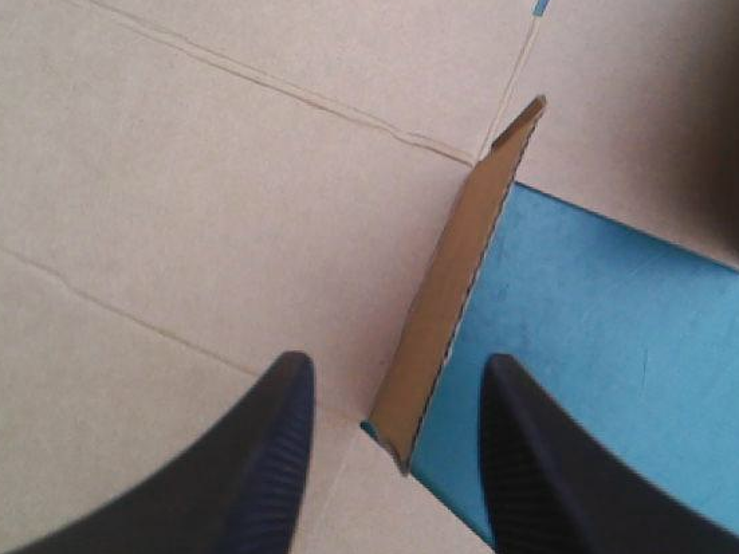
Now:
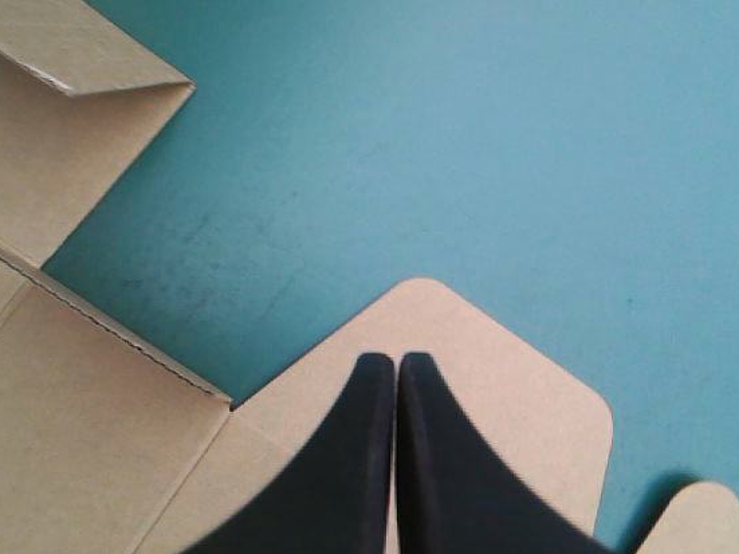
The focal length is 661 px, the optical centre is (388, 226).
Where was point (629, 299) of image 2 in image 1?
out of view
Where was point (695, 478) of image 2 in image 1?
out of view
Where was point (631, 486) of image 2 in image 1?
out of view
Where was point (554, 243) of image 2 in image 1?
out of view
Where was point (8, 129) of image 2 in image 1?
out of view
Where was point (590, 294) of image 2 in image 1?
out of view
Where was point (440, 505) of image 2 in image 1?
on the gripper
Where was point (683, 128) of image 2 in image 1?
out of view
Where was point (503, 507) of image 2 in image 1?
on the gripper
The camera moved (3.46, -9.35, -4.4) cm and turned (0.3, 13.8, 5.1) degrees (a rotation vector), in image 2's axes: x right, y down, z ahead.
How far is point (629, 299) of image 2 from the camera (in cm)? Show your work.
Same point in image 1: out of view, so can't triangulate
Depth by eye ≈ 32.4 cm
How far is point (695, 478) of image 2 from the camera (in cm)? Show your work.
Same point in image 1: out of view, so can't triangulate
Depth by eye ≈ 31.8 cm
